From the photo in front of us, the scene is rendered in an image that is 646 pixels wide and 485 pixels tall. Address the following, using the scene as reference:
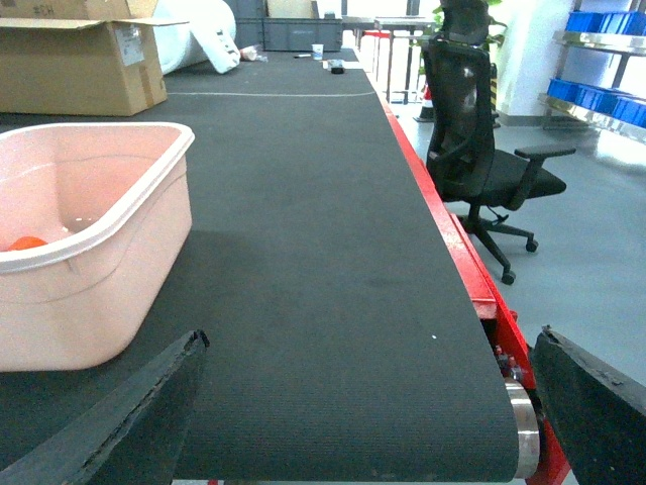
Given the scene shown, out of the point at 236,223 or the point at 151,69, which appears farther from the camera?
the point at 151,69

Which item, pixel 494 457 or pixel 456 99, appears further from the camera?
pixel 456 99

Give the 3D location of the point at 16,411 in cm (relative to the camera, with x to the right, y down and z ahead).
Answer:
(-26.1, 13.5, 33.8)

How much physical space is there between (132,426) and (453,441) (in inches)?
12.65

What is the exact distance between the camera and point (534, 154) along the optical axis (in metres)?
1.597

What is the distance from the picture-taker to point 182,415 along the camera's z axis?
0.299 ft

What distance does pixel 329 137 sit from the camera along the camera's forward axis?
1021mm

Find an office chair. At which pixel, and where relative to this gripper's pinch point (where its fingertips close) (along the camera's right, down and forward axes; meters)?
(474, 152), offset (0.603, -0.435, 1.588)

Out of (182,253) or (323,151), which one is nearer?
(182,253)

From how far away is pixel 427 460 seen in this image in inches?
13.09

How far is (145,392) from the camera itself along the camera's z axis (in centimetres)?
7.8

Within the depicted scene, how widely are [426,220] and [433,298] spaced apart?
0.674 ft

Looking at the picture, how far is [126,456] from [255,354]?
1.079ft

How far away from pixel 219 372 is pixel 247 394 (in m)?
0.037

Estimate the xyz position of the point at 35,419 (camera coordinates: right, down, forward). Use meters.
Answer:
(-0.241, 0.140, 0.333)

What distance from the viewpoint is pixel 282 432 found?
0.337m

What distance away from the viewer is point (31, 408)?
34.1 centimetres

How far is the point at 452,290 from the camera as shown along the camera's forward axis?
48.1cm
